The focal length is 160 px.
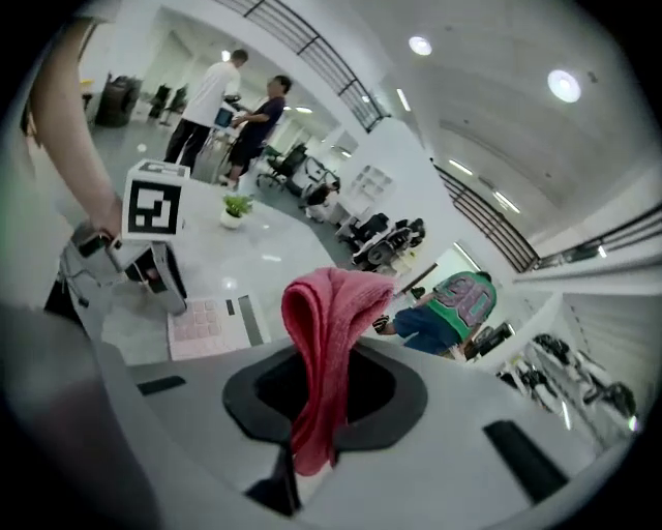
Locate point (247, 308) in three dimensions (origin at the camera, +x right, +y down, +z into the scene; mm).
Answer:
(-146, 87, 249)

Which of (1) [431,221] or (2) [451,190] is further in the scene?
(2) [451,190]

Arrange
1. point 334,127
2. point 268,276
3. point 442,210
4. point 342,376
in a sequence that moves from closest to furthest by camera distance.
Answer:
point 342,376 → point 268,276 → point 442,210 → point 334,127

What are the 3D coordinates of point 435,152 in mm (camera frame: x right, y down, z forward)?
(3960, -4020, 4487)

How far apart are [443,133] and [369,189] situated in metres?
4.164

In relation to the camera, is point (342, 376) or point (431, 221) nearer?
point (342, 376)

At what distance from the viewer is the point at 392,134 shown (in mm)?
3306

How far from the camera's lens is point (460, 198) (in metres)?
3.631

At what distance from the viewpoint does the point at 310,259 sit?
606mm

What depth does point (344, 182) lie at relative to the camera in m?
4.111

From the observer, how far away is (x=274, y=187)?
328.9 cm

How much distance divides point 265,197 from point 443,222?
357.7 centimetres

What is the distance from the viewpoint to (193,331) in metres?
0.173

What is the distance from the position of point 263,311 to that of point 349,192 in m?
4.274

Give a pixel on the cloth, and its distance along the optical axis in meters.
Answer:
[325, 332], 0.077 meters

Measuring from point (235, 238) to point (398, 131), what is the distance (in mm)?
4800

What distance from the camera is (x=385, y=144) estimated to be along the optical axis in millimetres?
3428

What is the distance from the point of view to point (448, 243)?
2754 millimetres
